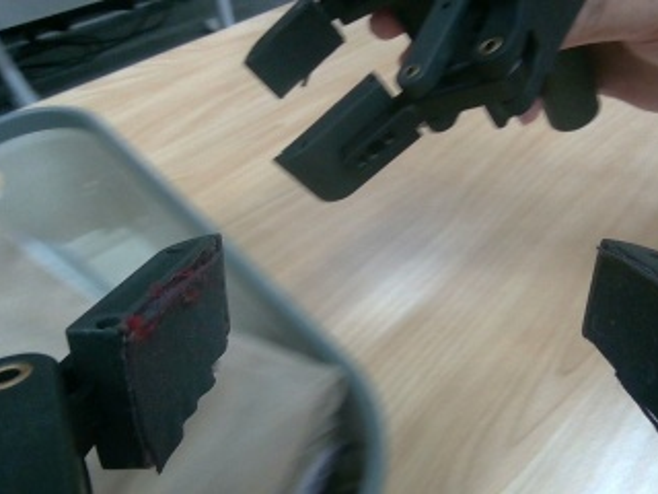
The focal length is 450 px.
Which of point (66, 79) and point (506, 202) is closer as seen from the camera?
point (506, 202)

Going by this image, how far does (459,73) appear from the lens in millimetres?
119

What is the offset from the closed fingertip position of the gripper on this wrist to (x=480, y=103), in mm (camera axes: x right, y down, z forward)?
(22, -46, 5)

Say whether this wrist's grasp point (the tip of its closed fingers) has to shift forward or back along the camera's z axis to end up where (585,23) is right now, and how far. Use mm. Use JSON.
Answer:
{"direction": "forward", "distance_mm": 25}

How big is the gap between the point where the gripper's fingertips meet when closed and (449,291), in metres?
0.163

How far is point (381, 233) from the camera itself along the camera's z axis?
29.8cm

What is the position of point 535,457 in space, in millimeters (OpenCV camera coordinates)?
(97, 99, 201)

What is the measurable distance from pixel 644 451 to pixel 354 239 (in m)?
0.193

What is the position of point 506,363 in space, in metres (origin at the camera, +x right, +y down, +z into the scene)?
(0.096, 0.062, 0.232)

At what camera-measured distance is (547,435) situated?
20.7 centimetres

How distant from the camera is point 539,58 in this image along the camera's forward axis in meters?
0.115

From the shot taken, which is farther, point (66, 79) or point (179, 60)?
point (66, 79)

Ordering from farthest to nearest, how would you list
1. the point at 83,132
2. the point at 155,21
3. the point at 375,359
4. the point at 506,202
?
the point at 155,21 → the point at 506,202 → the point at 83,132 → the point at 375,359

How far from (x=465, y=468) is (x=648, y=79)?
0.189 m

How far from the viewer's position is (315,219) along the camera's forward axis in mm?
311

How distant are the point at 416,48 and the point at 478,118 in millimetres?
277

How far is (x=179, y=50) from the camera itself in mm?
484

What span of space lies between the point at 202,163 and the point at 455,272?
0.212 meters

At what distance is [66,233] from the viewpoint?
0.301m

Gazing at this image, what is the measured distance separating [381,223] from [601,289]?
0.217m

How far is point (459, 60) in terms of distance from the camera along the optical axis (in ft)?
0.397

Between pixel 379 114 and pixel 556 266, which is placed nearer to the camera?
pixel 379 114

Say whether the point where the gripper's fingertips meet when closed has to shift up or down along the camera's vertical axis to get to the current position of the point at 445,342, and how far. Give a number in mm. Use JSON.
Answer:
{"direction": "down", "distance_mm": 45}

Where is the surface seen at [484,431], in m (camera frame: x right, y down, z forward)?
(0.076, 0.090, 0.211)

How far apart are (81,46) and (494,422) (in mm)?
2088

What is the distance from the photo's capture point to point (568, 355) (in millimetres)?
232

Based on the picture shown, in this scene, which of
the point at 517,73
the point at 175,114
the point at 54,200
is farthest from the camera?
the point at 175,114
